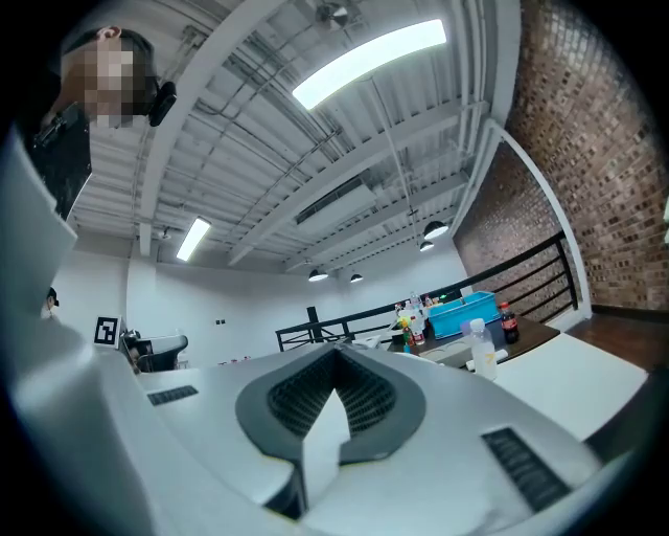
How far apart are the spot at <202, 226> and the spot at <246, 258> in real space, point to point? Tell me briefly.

~2.60 meters

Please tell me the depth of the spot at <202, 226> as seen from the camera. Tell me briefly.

1.61 meters.

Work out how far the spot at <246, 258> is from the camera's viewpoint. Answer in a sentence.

That's 4.06 meters.

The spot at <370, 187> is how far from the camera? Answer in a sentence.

It's roughly 2.48 meters from the lens.

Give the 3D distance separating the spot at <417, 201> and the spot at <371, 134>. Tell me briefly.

Around 2.02 meters, point to point.

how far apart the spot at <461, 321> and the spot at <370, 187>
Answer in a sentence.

The distance is about 2.37 meters.

